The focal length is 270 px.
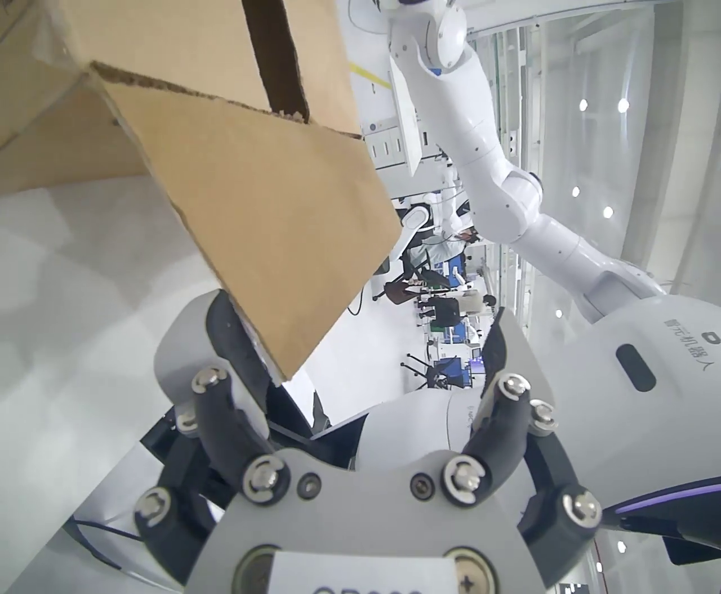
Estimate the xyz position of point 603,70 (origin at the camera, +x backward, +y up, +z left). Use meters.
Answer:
(-4.331, 4.153, -4.311)

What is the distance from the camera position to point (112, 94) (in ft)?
0.256

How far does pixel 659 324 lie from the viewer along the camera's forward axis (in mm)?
307

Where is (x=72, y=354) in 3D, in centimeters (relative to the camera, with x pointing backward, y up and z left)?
(-17.9, -4.1, 21.1)

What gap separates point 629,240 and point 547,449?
7.441 m

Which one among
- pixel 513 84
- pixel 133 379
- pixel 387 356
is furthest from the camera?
pixel 513 84

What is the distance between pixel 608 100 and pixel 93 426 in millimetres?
7362

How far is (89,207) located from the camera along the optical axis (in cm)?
19.9

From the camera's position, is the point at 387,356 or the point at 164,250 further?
the point at 387,356

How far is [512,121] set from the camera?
226.06 inches

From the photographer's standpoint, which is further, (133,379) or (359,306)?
(359,306)

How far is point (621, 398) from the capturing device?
0.968ft

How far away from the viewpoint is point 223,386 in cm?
7.9

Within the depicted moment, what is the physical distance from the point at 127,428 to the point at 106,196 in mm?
194

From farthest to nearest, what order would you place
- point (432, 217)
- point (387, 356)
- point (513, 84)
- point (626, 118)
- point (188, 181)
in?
point (513, 84) > point (626, 118) > point (387, 356) > point (432, 217) > point (188, 181)

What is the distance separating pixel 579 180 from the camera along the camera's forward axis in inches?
225.55

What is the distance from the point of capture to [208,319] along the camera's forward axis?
3.62 inches

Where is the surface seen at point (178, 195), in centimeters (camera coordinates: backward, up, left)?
(-9.2, 3.6, 6.6)

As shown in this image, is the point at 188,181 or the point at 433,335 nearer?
the point at 188,181

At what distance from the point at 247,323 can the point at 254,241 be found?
40mm

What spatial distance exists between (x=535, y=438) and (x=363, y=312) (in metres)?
2.466

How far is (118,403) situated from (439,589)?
0.881ft

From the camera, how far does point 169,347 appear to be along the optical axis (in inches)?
3.38
